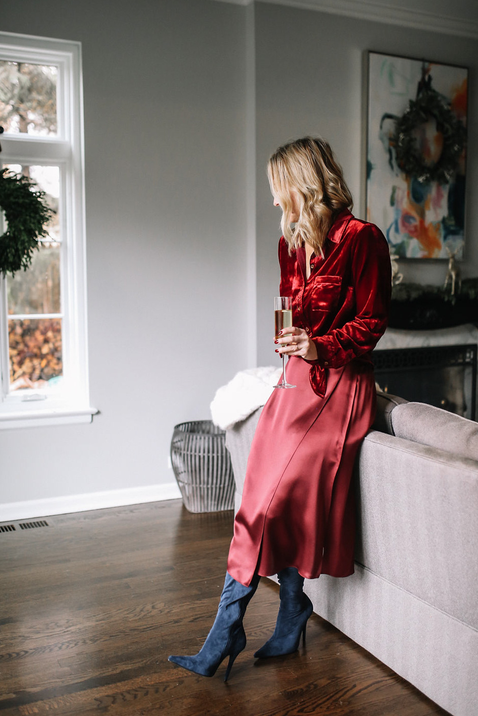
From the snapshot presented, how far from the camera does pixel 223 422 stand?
2870 mm

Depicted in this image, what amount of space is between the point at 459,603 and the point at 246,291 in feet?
8.22

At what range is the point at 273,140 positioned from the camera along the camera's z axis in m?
3.87

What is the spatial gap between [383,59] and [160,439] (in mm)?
2693

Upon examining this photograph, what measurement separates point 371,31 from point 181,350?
7.54ft

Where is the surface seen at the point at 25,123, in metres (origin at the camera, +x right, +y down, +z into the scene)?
(-1.13, -1.24, 3.55)

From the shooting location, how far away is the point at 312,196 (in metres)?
2.06

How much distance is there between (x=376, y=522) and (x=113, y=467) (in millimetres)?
2028

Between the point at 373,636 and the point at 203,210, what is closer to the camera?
the point at 373,636

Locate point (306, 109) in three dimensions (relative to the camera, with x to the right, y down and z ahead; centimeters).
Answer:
(40, -148, 395)

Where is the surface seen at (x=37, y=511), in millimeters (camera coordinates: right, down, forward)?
(-1064, 813, 3564)

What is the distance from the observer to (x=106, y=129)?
11.7 ft

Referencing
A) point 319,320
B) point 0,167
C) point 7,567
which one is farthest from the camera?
point 0,167

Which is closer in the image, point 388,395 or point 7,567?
point 388,395

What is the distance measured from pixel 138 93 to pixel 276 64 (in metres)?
0.84

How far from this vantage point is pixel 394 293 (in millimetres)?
4155

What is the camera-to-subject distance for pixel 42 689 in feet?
6.58

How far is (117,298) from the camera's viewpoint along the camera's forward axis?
3.68m

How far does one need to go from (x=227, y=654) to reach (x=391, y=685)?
500 mm

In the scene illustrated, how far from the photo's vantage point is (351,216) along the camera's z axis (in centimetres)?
210

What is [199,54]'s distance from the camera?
3.74m

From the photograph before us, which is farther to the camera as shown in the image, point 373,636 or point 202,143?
point 202,143

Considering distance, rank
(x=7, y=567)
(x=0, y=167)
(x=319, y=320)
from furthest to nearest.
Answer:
(x=0, y=167) → (x=7, y=567) → (x=319, y=320)
